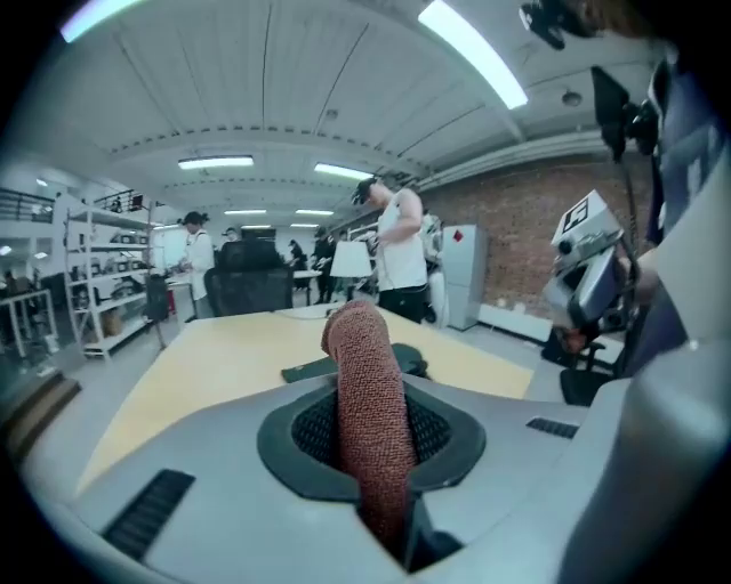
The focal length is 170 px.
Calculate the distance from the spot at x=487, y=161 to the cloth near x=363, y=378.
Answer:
Straight line: 10.0 feet.
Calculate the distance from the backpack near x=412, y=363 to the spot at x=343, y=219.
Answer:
Straight line: 17.1 feet.
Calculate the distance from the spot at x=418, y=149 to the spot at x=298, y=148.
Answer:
Straight line: 6.2 feet.
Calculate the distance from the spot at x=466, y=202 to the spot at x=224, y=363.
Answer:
Straight line: 11.4 feet.
